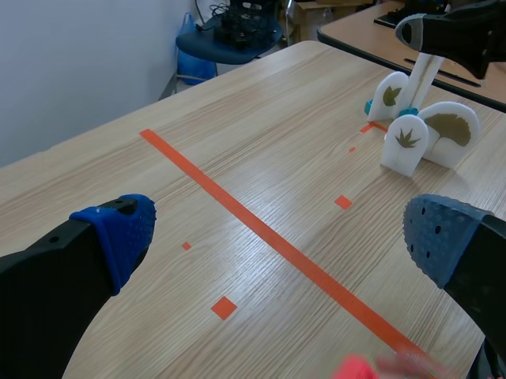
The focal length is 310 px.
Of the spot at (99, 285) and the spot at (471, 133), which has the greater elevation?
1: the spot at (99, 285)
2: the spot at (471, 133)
1
